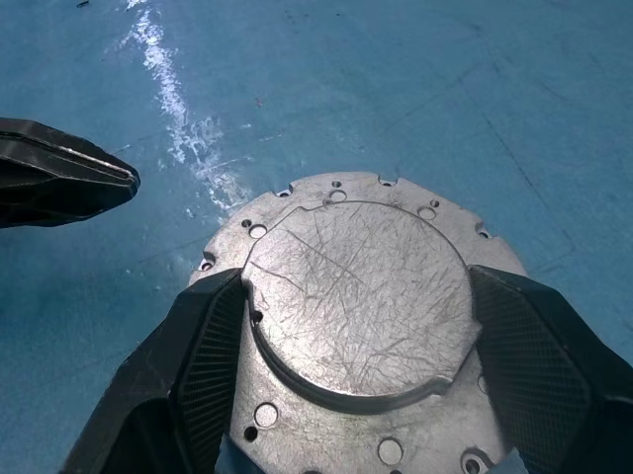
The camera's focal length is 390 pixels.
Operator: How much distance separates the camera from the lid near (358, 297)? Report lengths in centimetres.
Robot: ~9.6 centimeters
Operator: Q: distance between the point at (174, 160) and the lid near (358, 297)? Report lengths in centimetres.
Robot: ~13.1 centimeters
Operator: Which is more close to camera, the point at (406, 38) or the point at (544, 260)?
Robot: the point at (544, 260)
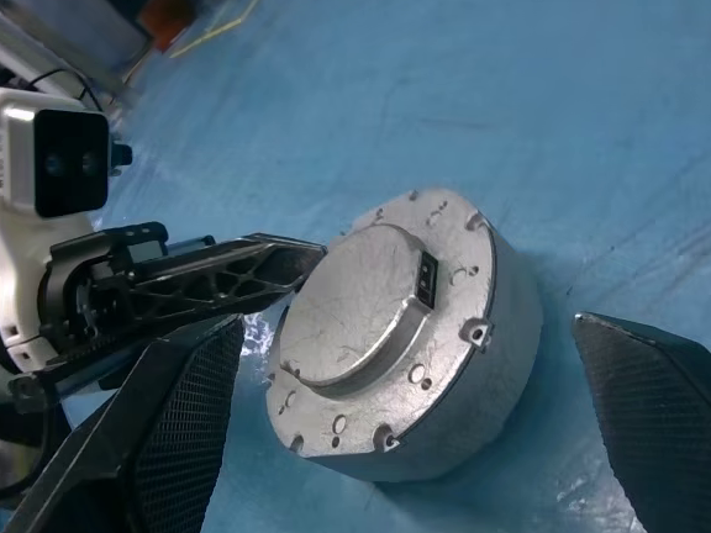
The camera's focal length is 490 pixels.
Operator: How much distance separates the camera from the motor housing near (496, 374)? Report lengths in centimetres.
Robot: ~12.7 centimeters
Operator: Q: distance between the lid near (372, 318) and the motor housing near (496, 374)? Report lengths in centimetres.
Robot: ~3.6 centimeters
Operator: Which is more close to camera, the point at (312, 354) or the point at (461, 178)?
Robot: the point at (312, 354)
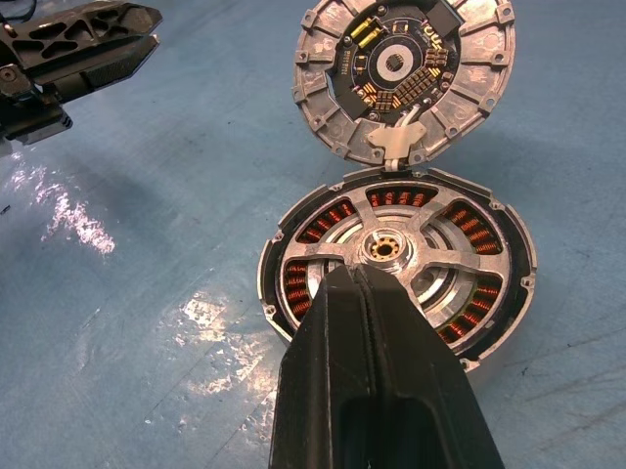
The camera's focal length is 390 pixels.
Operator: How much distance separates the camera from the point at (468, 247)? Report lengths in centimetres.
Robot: ~13.8 centimeters
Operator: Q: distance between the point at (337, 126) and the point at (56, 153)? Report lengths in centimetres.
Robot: ~28.5 centimeters
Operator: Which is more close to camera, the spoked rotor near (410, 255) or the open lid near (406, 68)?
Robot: the spoked rotor
